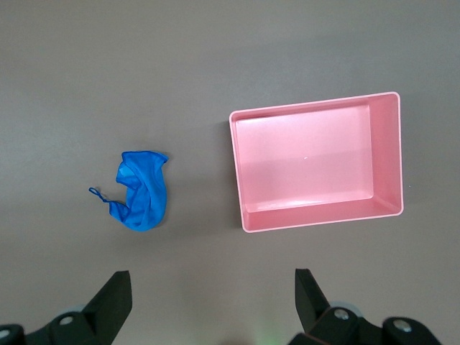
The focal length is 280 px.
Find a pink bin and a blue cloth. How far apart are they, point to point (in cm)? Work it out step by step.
Pink bin: pixel (317, 162), depth ≈ 62.8 cm
Blue cloth: pixel (139, 170), depth ≈ 61.5 cm
Difference in the image plane ≈ 39.7 cm
Depth difference = 62.8 - 61.5 = 1.3 cm
Distance = √(difference in the image plane² + depth difference²) = √(39.7² + 1.3²) = 39.7 cm
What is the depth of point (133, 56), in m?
0.605
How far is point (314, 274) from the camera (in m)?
0.676
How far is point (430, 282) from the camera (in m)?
0.673
